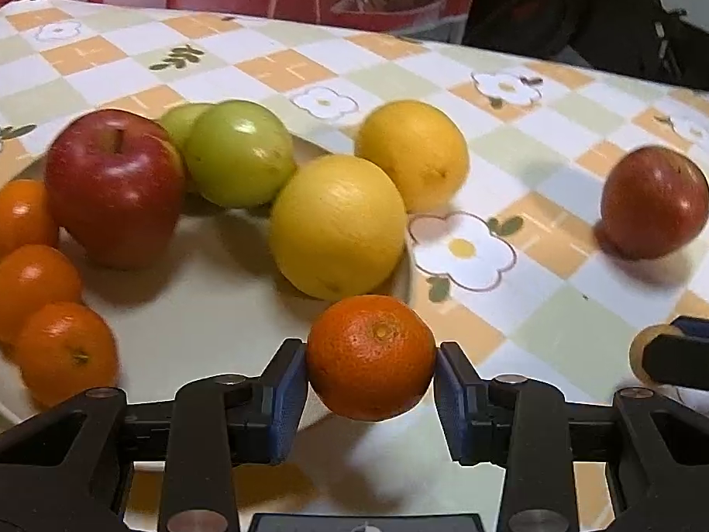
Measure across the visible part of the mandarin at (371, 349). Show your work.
Real size ~ 3.5 cm
Endpoints: (371, 295), (371, 422)
Apparent size = 422 - 295 = 127 px
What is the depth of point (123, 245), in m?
0.215
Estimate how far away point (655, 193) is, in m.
0.275
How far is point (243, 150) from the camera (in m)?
0.225
